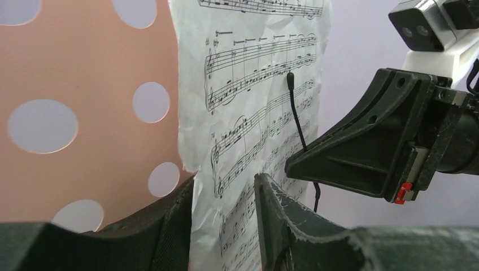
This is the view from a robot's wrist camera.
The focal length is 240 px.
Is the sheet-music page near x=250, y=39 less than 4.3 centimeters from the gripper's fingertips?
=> nope
